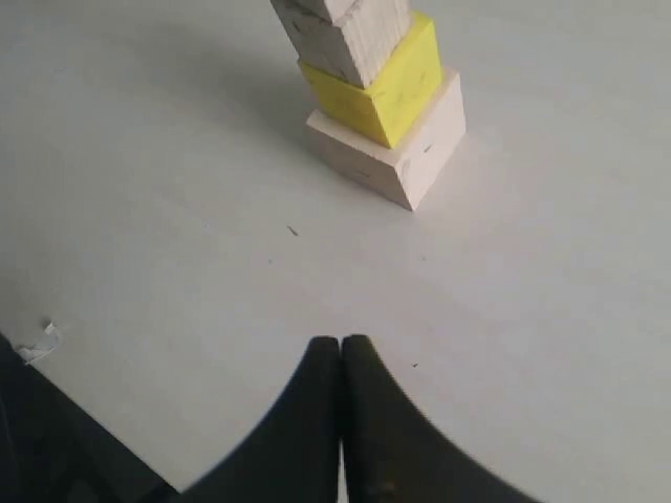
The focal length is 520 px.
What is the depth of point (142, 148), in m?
0.53
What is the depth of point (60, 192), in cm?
54.8
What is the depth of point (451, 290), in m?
0.39
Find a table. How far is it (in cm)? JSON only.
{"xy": [158, 210], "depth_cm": 50.0}
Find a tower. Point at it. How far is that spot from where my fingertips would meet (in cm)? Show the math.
Where the fingertips would meet: at (340, 376), depth ≈ 12.0 cm
Tower: at (380, 100), depth ≈ 30.4 cm
Ahead = object depth − fingertip depth = 30.4 − 12.0 = 18.4 cm
Right of the fingertips ≈ 2.6 cm
Down from the fingertips ≈ -11.1 cm
Straight-line distance = √(ahead² + right² + down²) = √(18.4² + 2.6² + (-11.1)²) = 21.6 cm
